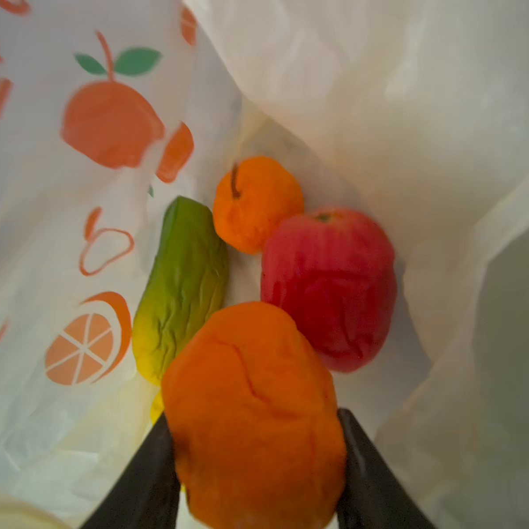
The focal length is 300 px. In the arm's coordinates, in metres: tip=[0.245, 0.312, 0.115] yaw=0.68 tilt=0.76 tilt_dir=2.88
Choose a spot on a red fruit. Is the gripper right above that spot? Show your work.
Red fruit: at (328, 256)
Going straight down, the gripper lands at: (256, 426)
Gap right in the image ≈ 0.019 m
Gap up in the image ≈ 0.053 m
Image right, in the arm's axes = (cos(yaw), sin(yaw)) = (cos(0.68), sin(0.68)) = (0.778, 0.629)
Image up, in the arm's axes = (-sin(yaw), cos(yaw)) = (-0.629, 0.778)
Move = gap right × image right + gap up × image up = 0.019 × (0.778, 0.629) + 0.053 × (-0.629, 0.778) = (-0.019, 0.053) m
Goal = tip + move = (0.245, 0.312) + (-0.019, 0.053) = (0.226, 0.365) m
Length of the move = √((-0.019)² + 0.053²) = 0.056 m
Lined up (within 0.02 m)? 0.056 ≥ 0.02, so no
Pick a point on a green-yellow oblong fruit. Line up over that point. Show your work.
Green-yellow oblong fruit: at (189, 274)
Going straight down, the gripper lands at: (256, 426)
Gap right in the image ≈ -0.069 m
Gap up in the image ≈ 0.051 m
Image right, in the arm's axes = (cos(yaw), sin(yaw)) = (cos(0.68), sin(0.68)) = (0.778, 0.629)
Image up, in the arm's axes = (-sin(yaw), cos(yaw)) = (-0.629, 0.778)
Move = gap right × image right + gap up × image up = -0.069 × (0.778, 0.629) + 0.051 × (-0.629, 0.778) = (-0.086, -0.004) m
Goal = tip + move = (0.245, 0.312) + (-0.086, -0.004) = (0.159, 0.308) m
Length of the move = √((-0.086)² + (-0.004)²) = 0.086 m
Lined up before moving (within 0.02 m)? 0.086 ≥ 0.02, so no
